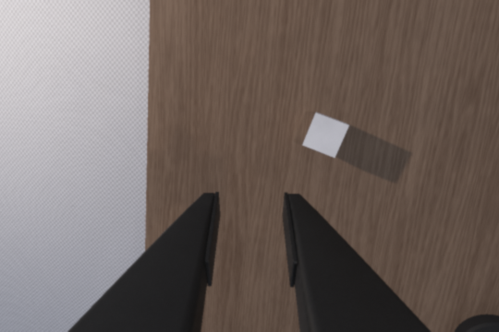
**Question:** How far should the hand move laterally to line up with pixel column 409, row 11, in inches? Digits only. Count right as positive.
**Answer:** +7.5

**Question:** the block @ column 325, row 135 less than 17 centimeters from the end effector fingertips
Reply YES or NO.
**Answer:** NO

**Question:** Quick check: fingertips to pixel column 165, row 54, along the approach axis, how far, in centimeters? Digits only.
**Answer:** 38.9

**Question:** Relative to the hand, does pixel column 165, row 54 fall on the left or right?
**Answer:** left

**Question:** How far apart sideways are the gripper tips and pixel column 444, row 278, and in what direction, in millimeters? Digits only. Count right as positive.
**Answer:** +264

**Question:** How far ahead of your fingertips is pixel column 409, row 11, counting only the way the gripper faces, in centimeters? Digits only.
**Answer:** 33.8

